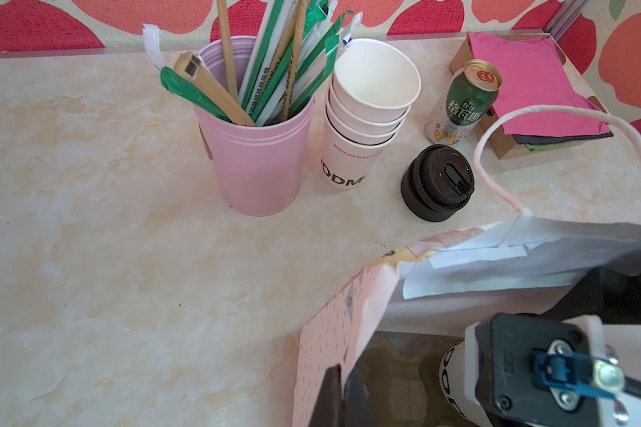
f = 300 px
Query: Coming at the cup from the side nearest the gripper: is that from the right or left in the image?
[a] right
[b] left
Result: b
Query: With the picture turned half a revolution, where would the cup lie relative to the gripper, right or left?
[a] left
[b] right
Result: a
